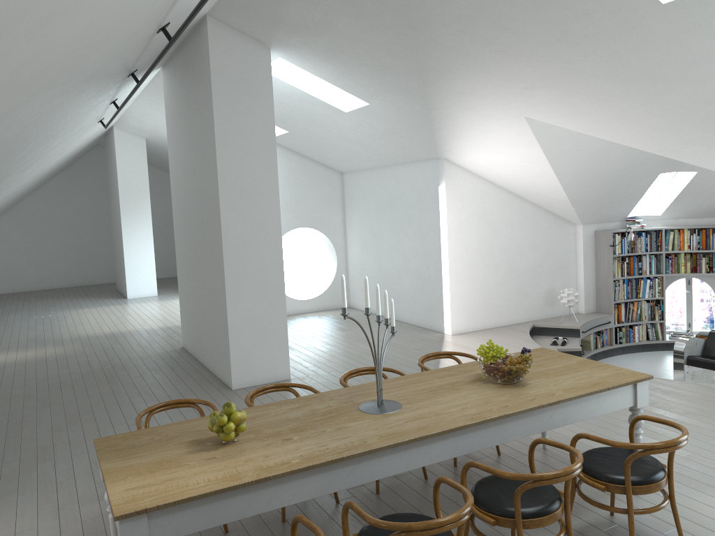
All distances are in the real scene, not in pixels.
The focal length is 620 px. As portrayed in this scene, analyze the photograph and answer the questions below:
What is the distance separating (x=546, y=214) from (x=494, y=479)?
719cm

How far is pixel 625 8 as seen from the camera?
4.32m

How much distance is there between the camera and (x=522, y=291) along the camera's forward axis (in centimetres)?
978

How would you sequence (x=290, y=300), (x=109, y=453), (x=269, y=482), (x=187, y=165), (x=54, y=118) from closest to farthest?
(x=269, y=482), (x=109, y=453), (x=54, y=118), (x=187, y=165), (x=290, y=300)

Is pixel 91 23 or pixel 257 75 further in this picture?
pixel 257 75

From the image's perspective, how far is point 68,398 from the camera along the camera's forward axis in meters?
6.98

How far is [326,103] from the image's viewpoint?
8.29 m

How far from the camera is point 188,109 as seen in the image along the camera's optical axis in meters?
7.79

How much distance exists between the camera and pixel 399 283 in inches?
409

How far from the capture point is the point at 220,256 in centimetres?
697

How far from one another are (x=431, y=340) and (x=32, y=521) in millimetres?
5778

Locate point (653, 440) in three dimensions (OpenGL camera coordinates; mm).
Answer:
(2391, -1544, -4992)

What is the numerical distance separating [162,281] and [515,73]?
14666mm

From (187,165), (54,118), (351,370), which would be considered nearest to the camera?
(351,370)

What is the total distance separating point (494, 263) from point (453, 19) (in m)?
4.99

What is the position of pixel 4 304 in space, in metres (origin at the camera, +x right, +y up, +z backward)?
(-8.58, -1.34, -15.05)

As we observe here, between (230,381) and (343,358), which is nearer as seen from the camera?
(230,381)

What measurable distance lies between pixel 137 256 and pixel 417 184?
27.3 feet

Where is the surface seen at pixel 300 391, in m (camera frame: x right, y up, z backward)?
(-0.62, -1.56, -6.79)

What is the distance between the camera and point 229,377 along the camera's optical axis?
7.07 meters

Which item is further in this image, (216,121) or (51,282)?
(51,282)

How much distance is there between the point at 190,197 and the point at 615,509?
6.29 metres

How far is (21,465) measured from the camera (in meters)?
5.16
